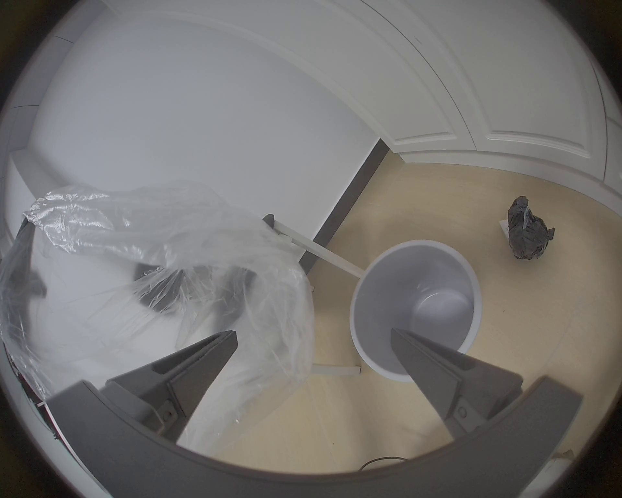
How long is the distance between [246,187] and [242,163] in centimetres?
11.3

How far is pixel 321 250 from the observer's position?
51.4cm

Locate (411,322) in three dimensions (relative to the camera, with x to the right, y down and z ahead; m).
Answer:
(0.280, 0.200, 0.397)

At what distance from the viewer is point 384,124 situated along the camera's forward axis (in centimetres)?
51.7

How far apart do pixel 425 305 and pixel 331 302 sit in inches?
16.83

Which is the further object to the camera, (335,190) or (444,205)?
(335,190)

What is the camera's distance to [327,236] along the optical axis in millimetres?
965

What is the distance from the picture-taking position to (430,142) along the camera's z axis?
17.40 inches

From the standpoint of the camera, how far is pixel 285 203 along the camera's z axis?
0.83 meters

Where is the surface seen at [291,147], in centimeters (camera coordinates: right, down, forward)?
(-9.6, -49.7, 73.0)

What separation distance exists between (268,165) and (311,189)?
0.814ft

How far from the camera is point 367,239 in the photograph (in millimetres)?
723

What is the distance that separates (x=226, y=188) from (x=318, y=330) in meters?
0.80

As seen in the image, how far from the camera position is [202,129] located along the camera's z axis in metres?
0.58

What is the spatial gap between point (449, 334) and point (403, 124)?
66.6 centimetres

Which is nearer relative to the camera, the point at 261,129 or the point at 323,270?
the point at 261,129

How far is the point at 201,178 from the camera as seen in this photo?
2.202 feet

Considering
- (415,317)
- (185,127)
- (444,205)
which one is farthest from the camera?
(185,127)

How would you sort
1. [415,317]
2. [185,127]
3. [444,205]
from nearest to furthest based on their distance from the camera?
[415,317], [444,205], [185,127]

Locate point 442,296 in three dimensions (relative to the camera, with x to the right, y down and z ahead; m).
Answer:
(0.344, 0.122, 0.357)

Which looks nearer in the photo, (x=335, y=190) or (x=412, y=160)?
(x=412, y=160)

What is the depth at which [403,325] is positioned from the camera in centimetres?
38.6

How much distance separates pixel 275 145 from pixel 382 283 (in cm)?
75.3
